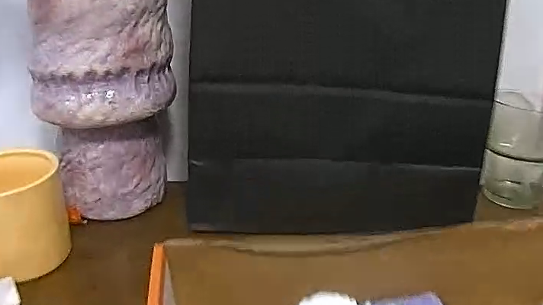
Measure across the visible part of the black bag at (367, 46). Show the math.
Physical span ~ 25.3 cm
Endpoints: (190, 31), (500, 59)
Apparent span = sqrt((500 - 190)**2 + (59 - 31)**2) = 311 px
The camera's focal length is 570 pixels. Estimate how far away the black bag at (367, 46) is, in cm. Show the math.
Depth = focal length * physical span / apparent span = 570 * 25.3 / 311 = 46.4 cm
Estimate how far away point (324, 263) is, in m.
0.36
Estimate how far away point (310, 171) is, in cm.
48.2
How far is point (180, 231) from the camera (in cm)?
48.5
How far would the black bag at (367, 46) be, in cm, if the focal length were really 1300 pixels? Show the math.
Depth = focal length * physical span / apparent span = 1300 * 25.3 / 311 = 105.8 cm
